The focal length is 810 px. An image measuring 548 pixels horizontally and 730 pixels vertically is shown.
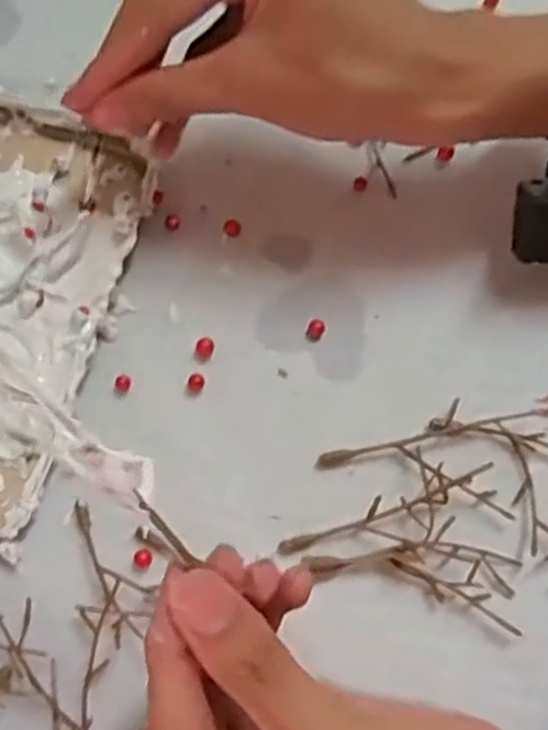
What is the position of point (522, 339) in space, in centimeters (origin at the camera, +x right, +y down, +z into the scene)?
(10.0, -0.8, 35.9)

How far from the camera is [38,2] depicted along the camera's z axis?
406 millimetres

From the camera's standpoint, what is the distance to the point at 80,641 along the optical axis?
291mm

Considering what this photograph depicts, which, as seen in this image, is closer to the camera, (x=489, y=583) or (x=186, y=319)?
(x=489, y=583)

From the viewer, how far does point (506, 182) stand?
37.7 centimetres

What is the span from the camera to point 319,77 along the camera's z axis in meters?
0.29

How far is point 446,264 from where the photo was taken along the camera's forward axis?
370mm

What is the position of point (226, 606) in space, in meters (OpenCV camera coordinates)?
(-0.012, 0.063, 0.203)

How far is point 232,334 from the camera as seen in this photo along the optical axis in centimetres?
34.9

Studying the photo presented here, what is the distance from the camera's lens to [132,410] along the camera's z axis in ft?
1.08

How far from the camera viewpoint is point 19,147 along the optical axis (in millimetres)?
369

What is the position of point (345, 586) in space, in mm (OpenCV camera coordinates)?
(27, 86, 310)

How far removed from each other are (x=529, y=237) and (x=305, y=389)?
102 millimetres

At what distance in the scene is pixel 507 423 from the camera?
0.34 m

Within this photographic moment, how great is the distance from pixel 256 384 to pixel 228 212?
0.08 metres

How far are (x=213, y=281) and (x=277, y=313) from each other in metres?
0.03

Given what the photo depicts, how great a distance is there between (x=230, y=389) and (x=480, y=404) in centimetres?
10.1

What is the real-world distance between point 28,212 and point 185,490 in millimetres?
138

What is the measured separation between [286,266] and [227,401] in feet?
0.22
